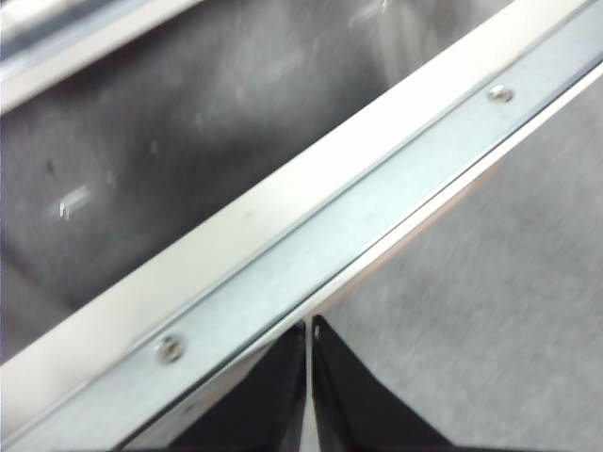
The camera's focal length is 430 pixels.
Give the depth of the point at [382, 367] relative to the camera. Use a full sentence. From where the picture was taken, the point at [382, 367] is about 19.4cm away.
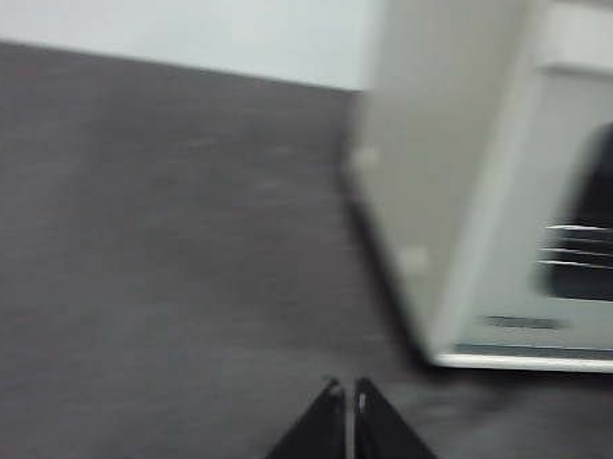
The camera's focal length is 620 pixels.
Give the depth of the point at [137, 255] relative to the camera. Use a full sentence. From where the picture was taken, the point at [137, 255] is about 37.7cm away.
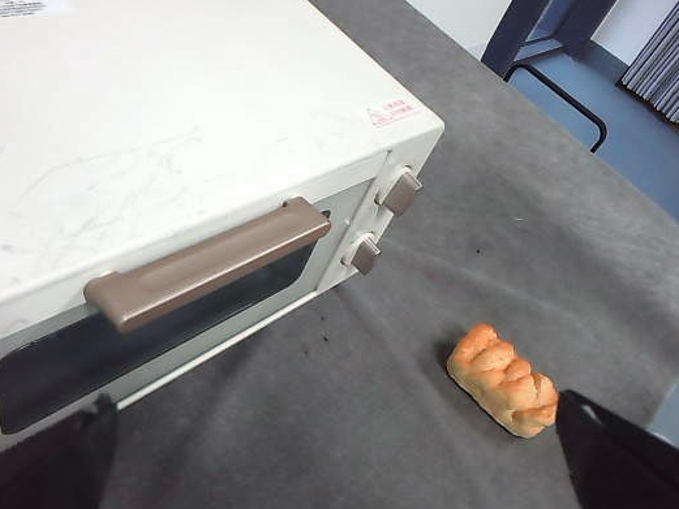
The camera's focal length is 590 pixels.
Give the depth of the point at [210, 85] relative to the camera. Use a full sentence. From where the picture was taken, the point at [210, 85] is about 36.5cm away.
